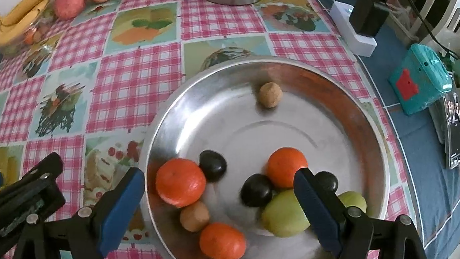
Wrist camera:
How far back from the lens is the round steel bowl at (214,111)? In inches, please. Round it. That's 8 inches.
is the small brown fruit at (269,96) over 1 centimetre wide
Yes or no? Yes
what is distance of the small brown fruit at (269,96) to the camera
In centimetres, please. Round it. 20 centimetres from the camera.
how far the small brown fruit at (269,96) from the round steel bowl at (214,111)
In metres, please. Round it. Straight line: 0.06 metres.
